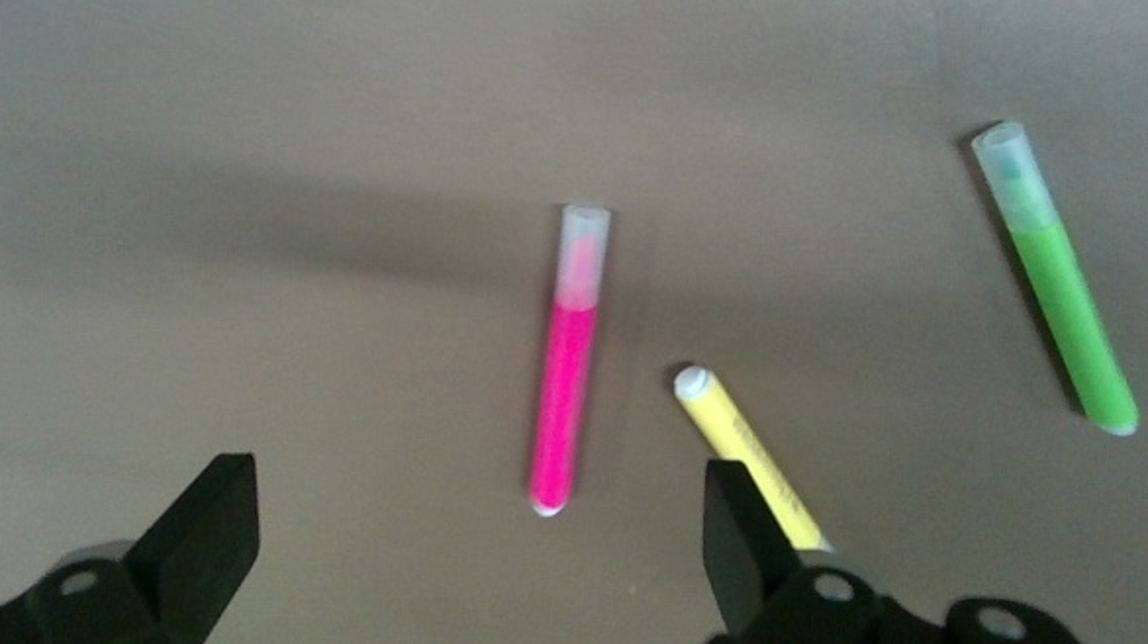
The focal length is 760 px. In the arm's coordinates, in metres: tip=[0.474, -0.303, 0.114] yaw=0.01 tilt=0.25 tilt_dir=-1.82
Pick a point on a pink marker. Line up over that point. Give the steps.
Pink marker: pixel (586, 224)
Spot straight below the gripper: (521, 279)
Error right in the image ≈ 0.024 m
Error up in the image ≈ 0.025 m
Image right, in the arm's axes = (cos(yaw), sin(yaw)) = (cos(0.01), sin(0.01)) = (1.000, 0.010)
Image up, in the arm's axes = (-sin(yaw), cos(yaw)) = (-0.010, 1.000)
Move = error right × image right + error up × image up = 0.024 × (1.000, 0.010) + 0.025 × (-0.010, 1.000) = (0.024, 0.025) m
Goal = tip + move = (0.474, -0.303) + (0.024, 0.025) = (0.498, -0.278) m
Distance to move = √(0.024² + 0.025²) = 0.035 m
Lined up already (within 0.02 m)? 0.035 ≥ 0.02, so no
